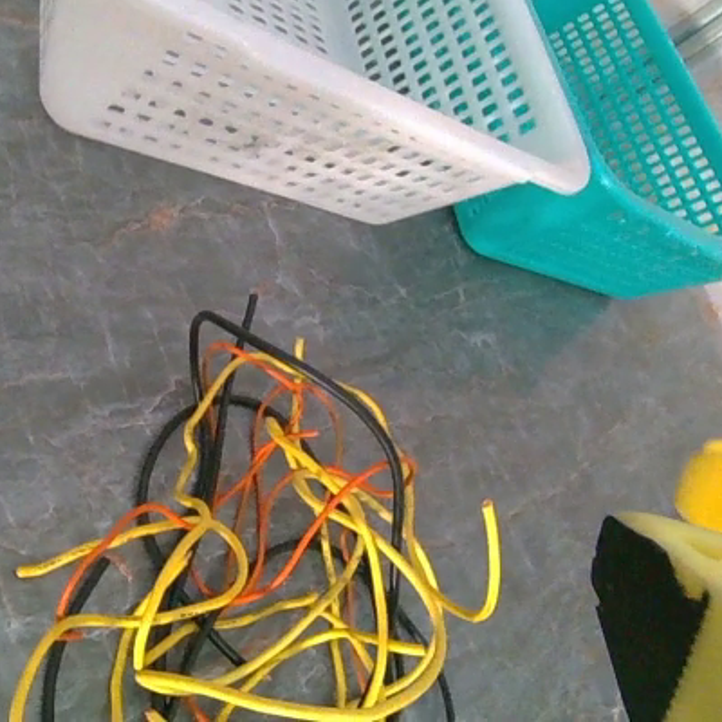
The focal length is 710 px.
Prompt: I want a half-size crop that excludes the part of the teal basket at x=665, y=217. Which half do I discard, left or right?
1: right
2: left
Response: 1

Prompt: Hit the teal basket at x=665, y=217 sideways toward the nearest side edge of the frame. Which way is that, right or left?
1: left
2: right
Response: 2

